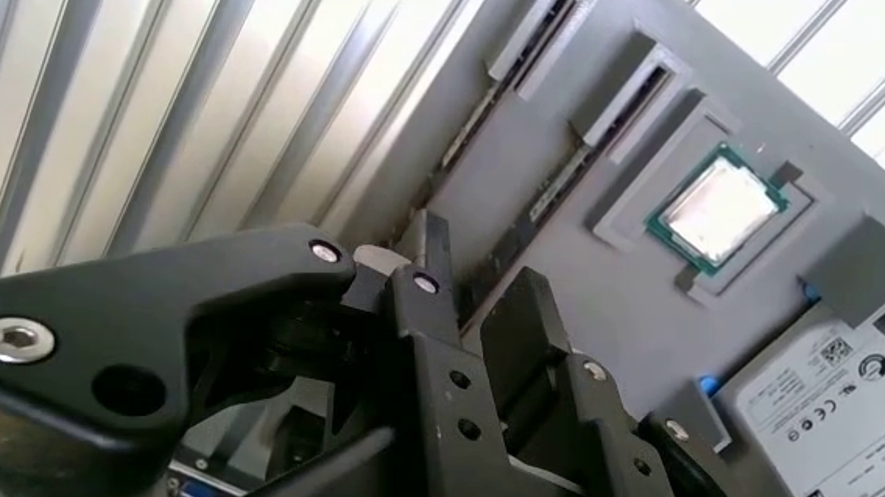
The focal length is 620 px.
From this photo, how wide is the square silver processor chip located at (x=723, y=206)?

3.3cm.

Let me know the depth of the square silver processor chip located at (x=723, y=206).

21.5cm.

